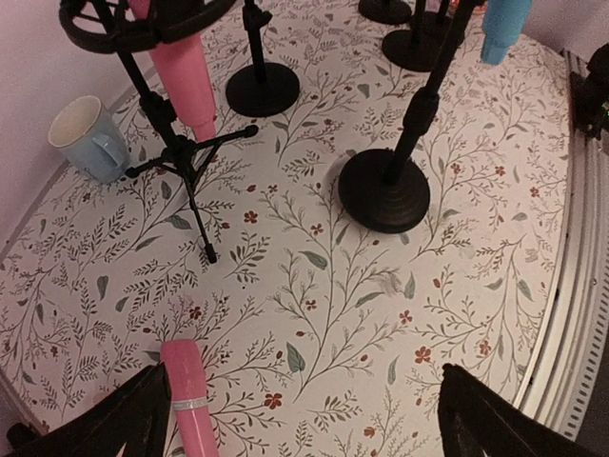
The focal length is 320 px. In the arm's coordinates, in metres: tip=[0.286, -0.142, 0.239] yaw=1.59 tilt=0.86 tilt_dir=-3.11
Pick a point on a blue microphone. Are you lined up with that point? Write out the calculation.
Blue microphone: at (506, 14)
Where the gripper would land if lowered vertically: (307, 367)
Gap right in the picture ≈ 0.150 m
Gap up in the picture ≈ 0.217 m
Picture right, in the arm's axes = (cos(yaw), sin(yaw)) = (cos(1.59), sin(1.59)) = (-0.019, 1.000)
Picture up, in the arm's axes = (-sin(yaw), cos(yaw)) = (-1.000, -0.019)
Move = gap right × picture right + gap up × picture up = 0.150 × (-0.019, 1.000) + 0.217 × (-1.000, -0.019) = (-0.220, 0.146) m
New position = tip + move = (0.286, -0.142) + (-0.220, 0.146) = (0.066, 0.004) m
Distance to move = √((-0.220)² + 0.146²) = 0.264 m
Lined up (within 0.02 m)? 0.264 ≥ 0.02, so no
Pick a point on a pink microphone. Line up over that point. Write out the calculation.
Pink microphone: at (178, 61)
Where the gripper would land if lowered vertically: (307, 367)
Gap right in the picture ≈ -0.074 m
Gap up in the picture ≈ 0.169 m
Picture right, in the arm's axes = (cos(yaw), sin(yaw)) = (cos(1.59), sin(1.59)) = (-0.019, 1.000)
Picture up, in the arm's axes = (-sin(yaw), cos(yaw)) = (-1.000, -0.019)
Move = gap right × picture right + gap up × picture up = -0.074 × (-0.019, 1.000) + 0.169 × (-1.000, -0.019) = (-0.168, -0.077) m
New position = tip + move = (0.286, -0.142) + (-0.168, -0.077) = (0.118, -0.219) m
Distance to move = √((-0.168)² + (-0.077)²) = 0.185 m
Lined up already (within 0.02 m)? 0.185 ≥ 0.02, so no
